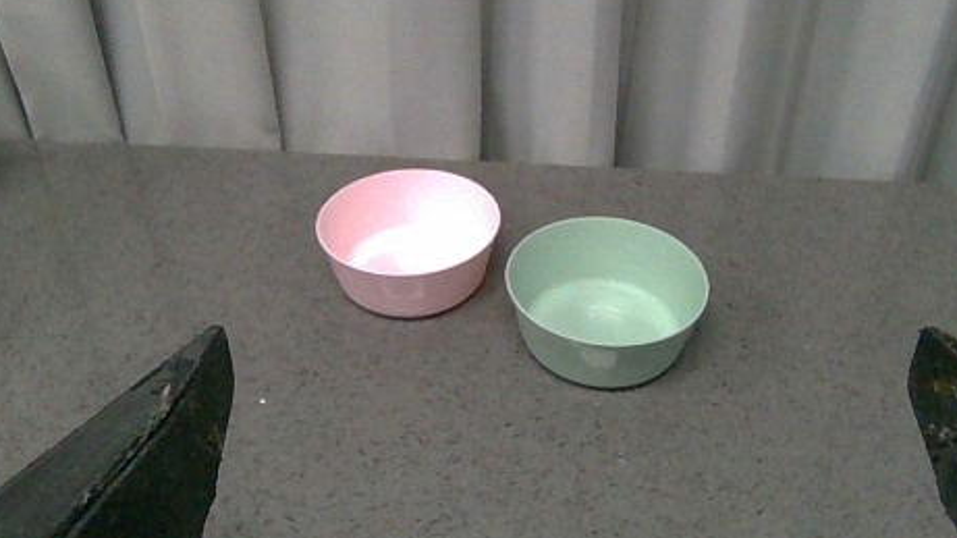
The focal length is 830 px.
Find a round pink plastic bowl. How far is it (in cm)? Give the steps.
Position in the image: (405, 235)
Opposite edges: (320, 243), (493, 243)
Size in pixels = 493 − 320 = 173 px
Real size ≈ 11.3 cm
Depth = focal length × real size ÷ size in pixels = 830 × 11.3 ÷ 173 = 54.2 cm
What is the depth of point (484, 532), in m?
0.39
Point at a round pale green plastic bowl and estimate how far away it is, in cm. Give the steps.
Position in the image: (607, 293)
Opposite edges: (513, 302), (706, 302)
Size in pixels = 706 − 513 = 193 px
Real size ≈ 11.4 cm
Depth = focal length × real size ÷ size in pixels = 830 × 11.4 ÷ 193 = 49.0 cm
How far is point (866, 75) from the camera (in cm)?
65.6
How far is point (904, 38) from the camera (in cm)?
62.3
